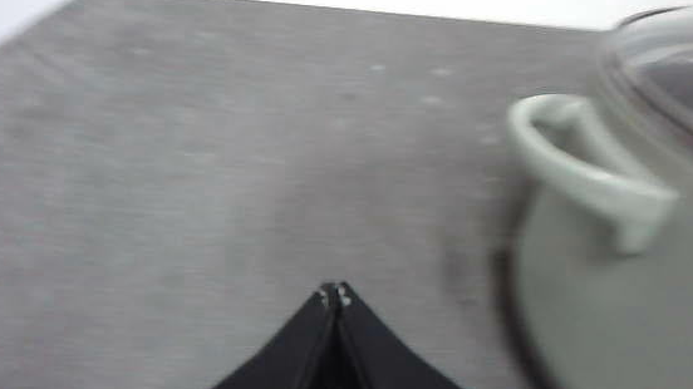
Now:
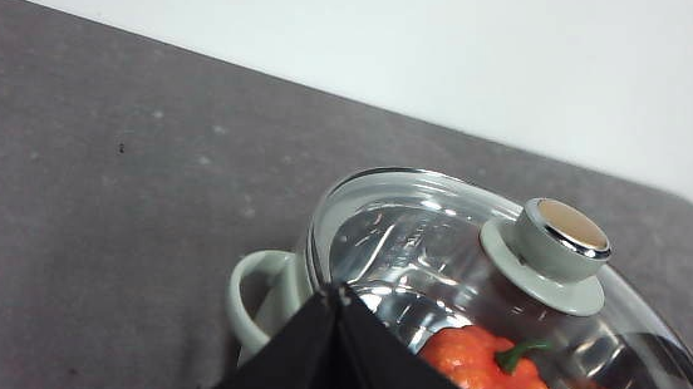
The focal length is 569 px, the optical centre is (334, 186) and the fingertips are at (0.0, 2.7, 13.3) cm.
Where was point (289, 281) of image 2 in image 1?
[588, 124]
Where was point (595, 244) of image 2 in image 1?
out of view
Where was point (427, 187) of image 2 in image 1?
out of view
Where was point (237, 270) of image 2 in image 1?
[519, 112]
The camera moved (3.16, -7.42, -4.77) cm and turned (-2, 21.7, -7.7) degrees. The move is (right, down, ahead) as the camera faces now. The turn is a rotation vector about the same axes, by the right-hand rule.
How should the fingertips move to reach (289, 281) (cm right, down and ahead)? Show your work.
In image 1: (588, 124)
Lens distortion: small
Corrected for the turn = (588, 124) rotated by (2, -21.7, 7.7) degrees = (365, 128)
Parallax in y = 128 - 281 = -153 px
Pixels from centre = 128 - 186 = -58 px
Depth = (focal length · move down - pixels from centre · move ahead) / parallax = (569 · (-7.42) - (-58) · (-4.77)) / (-153) = (-4221.98 - 276.66) / (-153) = -4498.64 / (-153) = 29.4 cm
Right of the camera = (x - centre x) · depth / focal length = (289 - 334) · 29.4 / 569 = -2.3 cm
Down from the camera = (y - centre y) · depth / focal length = (281 - 186) · 29.4 / 569 = 4.9 cm
From the fingertips = (right, down, depth) - fingertips = (-2.3, 4.9, 29.4) - (0.0, 2.7, 13.3) = (-2.3, 2.2, 16.1) cm
Between the fingers? no
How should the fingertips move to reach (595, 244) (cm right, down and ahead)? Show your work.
In image 1: out of view, so can't triangulate
Estimated depth ≈ 27.9 cm
Right of the camera = (x - centre x) · depth / focal length = (595 - 334) · 27.9 / 569 = 12.8 cm
Down from the camera = (y - centre y) · depth / focal length = (244 - 186) · 27.9 / 569 = 2.8 cm
From the fingertips = (right, down, depth) - fingertips = (12.8, 2.8, 27.9) - (0.0, 2.7, 13.3) = (12.8, 0.1, 14.6) cm
Between the fingers? no
